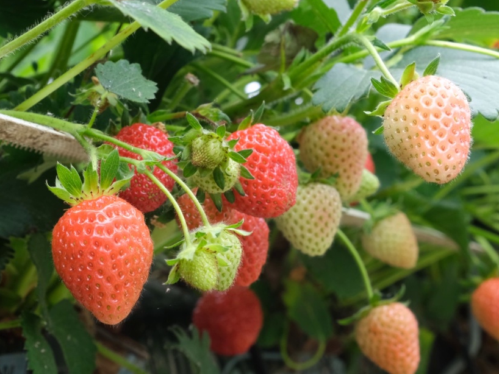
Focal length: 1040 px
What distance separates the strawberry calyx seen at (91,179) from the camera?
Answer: Roughly 32.7 centimeters.
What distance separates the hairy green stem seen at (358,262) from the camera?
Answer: Roughly 47.0 centimeters.
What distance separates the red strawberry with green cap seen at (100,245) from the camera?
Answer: Roughly 31.5 centimeters.
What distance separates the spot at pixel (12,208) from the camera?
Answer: Roughly 39.2 centimeters.
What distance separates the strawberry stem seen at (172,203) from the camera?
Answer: Roughly 32.8 centimeters.
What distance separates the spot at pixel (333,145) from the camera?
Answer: Roughly 40.7 centimeters.
